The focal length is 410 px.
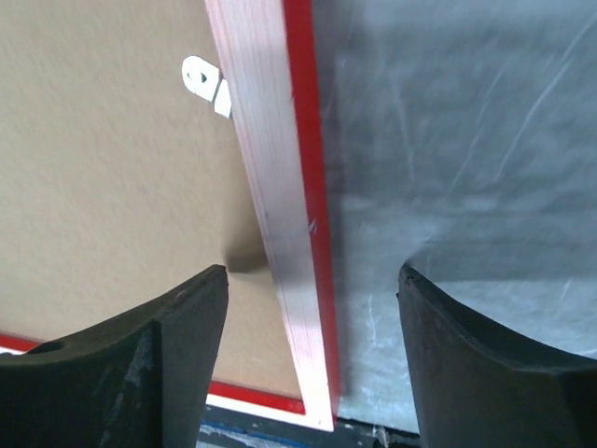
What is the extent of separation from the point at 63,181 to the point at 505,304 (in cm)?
17.6

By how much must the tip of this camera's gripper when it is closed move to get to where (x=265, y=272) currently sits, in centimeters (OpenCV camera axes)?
(-1.8, 0.2, 1.9)

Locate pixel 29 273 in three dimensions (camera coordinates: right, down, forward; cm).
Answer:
(-14.6, 2.7, 23.0)

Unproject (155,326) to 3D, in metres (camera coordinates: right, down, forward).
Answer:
(-0.031, 0.022, 0.090)

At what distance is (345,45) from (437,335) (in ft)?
0.24

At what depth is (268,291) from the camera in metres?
0.18

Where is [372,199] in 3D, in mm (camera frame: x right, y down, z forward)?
(24, -8, 128)

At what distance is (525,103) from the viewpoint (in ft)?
0.31

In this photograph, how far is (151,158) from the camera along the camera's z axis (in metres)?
0.14

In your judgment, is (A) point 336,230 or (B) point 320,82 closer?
(B) point 320,82

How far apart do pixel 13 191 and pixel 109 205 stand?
4.7 cm

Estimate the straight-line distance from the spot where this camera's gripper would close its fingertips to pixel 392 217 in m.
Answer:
0.04

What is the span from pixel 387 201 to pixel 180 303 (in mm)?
68

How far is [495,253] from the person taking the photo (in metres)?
0.13

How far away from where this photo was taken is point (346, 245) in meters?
0.15

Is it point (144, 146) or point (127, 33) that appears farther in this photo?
point (144, 146)

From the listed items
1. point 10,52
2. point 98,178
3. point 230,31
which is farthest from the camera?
point 98,178

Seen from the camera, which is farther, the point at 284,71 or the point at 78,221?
the point at 78,221

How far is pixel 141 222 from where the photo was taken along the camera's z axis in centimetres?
16.9

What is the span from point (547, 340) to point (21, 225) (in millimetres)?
236

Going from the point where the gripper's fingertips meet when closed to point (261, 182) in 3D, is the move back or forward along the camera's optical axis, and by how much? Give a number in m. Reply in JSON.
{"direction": "back", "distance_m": 0.030}

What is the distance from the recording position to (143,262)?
0.19 meters

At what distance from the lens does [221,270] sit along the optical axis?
5.54 inches

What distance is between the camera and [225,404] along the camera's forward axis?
0.26 meters

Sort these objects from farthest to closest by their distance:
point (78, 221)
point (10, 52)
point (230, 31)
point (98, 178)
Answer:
point (78, 221), point (98, 178), point (10, 52), point (230, 31)

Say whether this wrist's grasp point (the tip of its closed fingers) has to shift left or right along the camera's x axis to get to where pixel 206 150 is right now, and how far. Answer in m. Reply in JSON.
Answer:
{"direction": "left", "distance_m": 0.034}

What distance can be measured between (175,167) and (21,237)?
0.12 m
